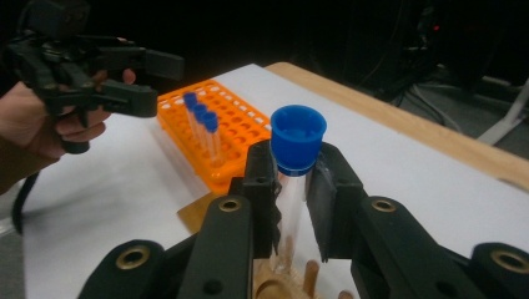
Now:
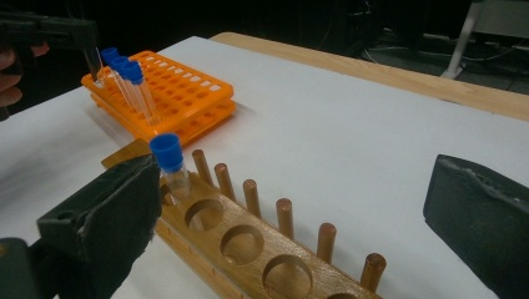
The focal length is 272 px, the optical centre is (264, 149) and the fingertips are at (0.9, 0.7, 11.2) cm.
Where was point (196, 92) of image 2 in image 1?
[258, 136]
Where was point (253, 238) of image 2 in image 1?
out of view
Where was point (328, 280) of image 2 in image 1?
out of view
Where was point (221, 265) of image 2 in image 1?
out of view
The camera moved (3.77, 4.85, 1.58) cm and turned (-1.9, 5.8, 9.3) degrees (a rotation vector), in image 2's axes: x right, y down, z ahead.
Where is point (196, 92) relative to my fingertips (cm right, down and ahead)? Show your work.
In image 1: (258, 136)
Lens distortion: small
With the camera's turn undone = (258, 136) rotated by (1.9, -5.8, -9.3) degrees = (228, 130)
Parallax in y = 130 - 92 = 38 px
Pixels from centre = 130 - 149 = -19 px
Depth = (focal length * move down - pixels from centre * move ahead) / parallax = (272 * 4.85 - (-19) * 1.58) / 38 = (1319.2 - (-30.02)) / 38 = 1349.22 / 38 = 35.5 cm
Right of the camera = (x - centre x) * depth / focal length = (196 - 264) * 35.5 / 272 = -8.9 cm
Down from the camera = (y - centre y) * depth / focal length = (92 - 149) * 35.5 / 272 = -7.4 cm
From the fingertips = (right, down, depth) - fingertips = (-8.9, -7.4, 35.5) - (0.9, 0.7, 11.2) = (-9.8, -8.1, 24.3) cm
Between the fingers? no
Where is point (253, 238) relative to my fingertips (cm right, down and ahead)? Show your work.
In image 1: out of view, so can't triangulate
Depth ≈ 15.9 cm
Right of the camera = (x - centre x) * depth / focal length = (253 - 264) * 15.9 / 272 = -0.6 cm
Down from the camera = (y - centre y) * depth / focal length = (238 - 149) * 15.9 / 272 = 5.2 cm
From the fingertips = (right, down, depth) - fingertips = (-0.6, 5.2, 15.9) - (0.9, 0.7, 11.2) = (-1.5, 4.5, 4.7) cm
Between the fingers? no
